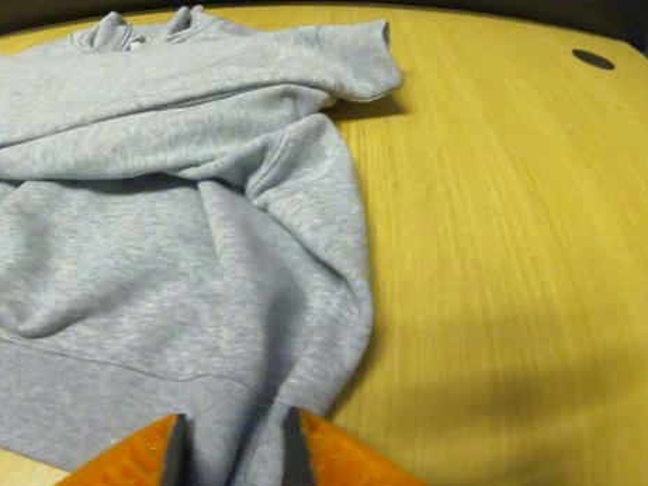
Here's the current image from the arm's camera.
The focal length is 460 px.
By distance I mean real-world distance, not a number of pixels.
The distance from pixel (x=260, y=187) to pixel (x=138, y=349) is 11 centimetres.
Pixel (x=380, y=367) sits 16 centimetres from the camera.
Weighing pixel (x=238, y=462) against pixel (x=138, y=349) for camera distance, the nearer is pixel (x=238, y=462).
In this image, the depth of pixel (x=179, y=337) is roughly 16 centimetres.
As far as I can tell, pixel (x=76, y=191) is 22 centimetres from the camera.
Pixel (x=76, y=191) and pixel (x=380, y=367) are 19 centimetres apart.
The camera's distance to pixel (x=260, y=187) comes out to 22 centimetres.
